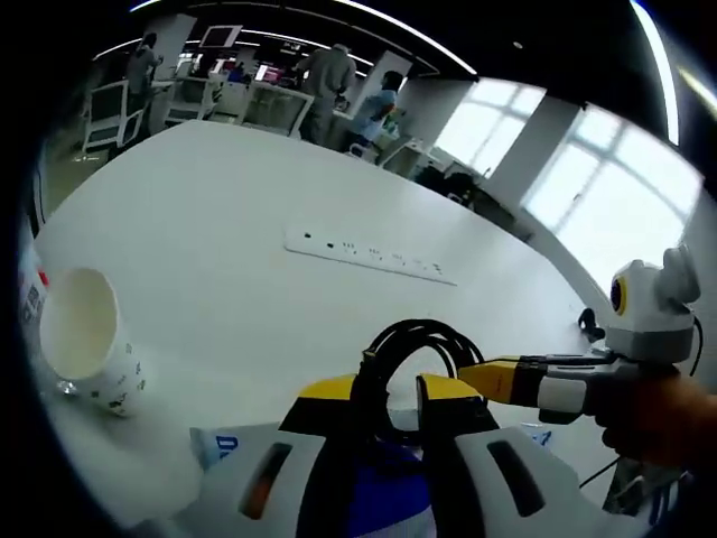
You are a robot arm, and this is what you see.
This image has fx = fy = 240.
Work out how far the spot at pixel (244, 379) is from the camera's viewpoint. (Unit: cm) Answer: That's 14.3 cm.
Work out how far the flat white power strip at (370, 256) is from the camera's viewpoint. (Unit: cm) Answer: That's 34.4 cm.
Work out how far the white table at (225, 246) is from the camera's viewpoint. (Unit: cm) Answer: That's 22.4 cm.
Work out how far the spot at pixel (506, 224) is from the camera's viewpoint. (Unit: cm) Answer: That's 208.3 cm.
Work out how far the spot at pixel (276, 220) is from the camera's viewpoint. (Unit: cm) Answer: That's 30.1 cm.
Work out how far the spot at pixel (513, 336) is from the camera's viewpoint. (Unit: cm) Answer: That's 37.6 cm.
